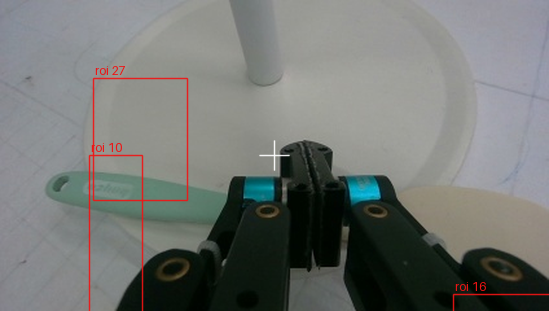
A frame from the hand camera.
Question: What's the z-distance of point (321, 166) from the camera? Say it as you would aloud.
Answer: nine centimetres

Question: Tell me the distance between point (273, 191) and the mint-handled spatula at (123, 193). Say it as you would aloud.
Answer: seven centimetres

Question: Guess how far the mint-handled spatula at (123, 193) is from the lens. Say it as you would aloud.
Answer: twelve centimetres

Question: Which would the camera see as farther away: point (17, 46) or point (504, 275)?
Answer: point (17, 46)

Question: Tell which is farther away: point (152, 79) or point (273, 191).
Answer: point (152, 79)

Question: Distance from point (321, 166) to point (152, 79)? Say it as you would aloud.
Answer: thirteen centimetres

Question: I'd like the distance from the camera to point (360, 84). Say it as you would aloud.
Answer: fifteen centimetres

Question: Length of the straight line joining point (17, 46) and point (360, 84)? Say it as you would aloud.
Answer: twenty-seven centimetres

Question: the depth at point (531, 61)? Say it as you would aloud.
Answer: sixteen centimetres

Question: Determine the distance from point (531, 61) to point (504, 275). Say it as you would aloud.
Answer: sixteen centimetres

